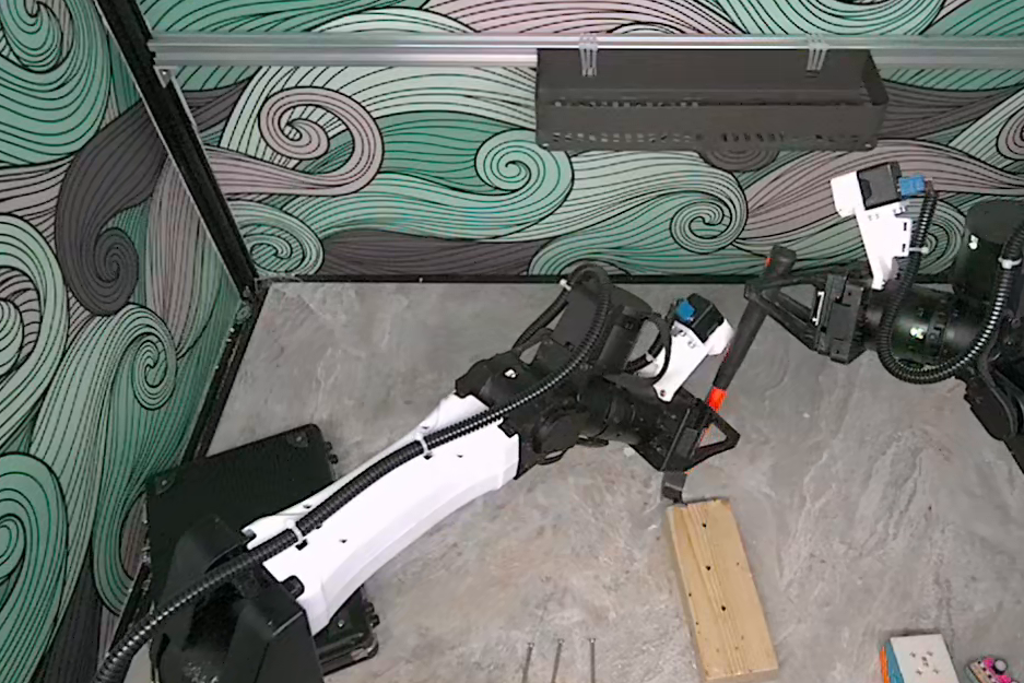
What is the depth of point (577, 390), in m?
0.61
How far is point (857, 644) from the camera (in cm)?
87.7
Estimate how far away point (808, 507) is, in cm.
98.2
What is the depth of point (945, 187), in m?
1.14
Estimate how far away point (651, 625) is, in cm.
89.4
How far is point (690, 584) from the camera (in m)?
0.88
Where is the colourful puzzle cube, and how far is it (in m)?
(917, 675), 0.801 m
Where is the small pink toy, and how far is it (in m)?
(991, 674), 0.829 m
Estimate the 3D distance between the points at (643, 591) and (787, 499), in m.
0.22
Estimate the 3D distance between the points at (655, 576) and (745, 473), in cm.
18.7
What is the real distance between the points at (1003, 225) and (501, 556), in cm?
65.7
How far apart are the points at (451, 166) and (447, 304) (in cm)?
21.1
